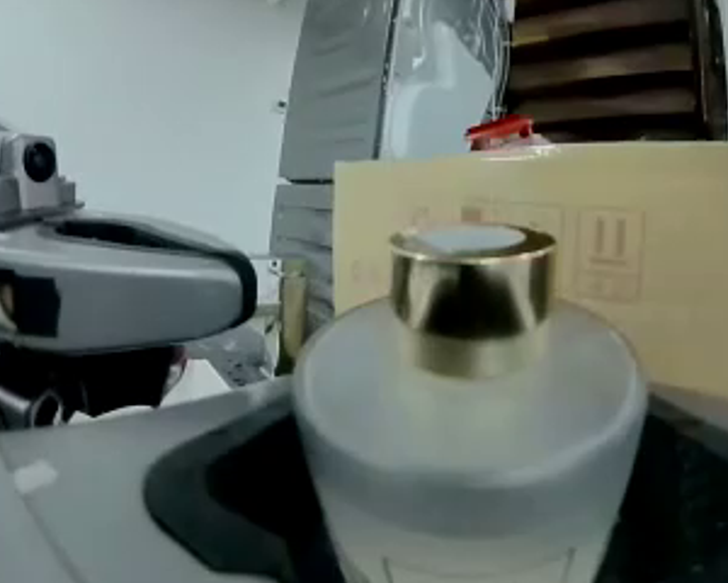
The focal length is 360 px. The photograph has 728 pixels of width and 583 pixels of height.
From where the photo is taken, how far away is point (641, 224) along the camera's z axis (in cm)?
19.6

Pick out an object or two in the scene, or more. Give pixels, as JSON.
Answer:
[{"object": "bottle", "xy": [467, 440]}]

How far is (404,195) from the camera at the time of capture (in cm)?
36.2

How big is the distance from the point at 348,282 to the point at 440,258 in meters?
0.40

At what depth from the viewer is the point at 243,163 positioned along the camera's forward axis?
2496 millimetres

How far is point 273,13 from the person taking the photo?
2.25 meters

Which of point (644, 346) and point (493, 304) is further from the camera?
point (644, 346)

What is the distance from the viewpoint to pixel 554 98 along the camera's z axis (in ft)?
5.70

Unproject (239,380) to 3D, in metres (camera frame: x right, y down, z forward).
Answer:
(-0.170, 0.121, 0.522)

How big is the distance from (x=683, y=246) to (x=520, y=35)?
189.0 centimetres

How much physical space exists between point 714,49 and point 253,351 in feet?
8.05

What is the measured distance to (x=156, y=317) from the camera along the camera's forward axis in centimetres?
12.4

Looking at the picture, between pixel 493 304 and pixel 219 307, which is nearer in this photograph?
pixel 493 304

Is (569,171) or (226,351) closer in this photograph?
(569,171)

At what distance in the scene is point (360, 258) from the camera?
43.9 cm

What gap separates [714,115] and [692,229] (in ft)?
6.88

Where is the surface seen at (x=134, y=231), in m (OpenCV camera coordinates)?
(-0.103, -0.022, 0.161)

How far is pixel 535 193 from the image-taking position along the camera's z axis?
0.25 m
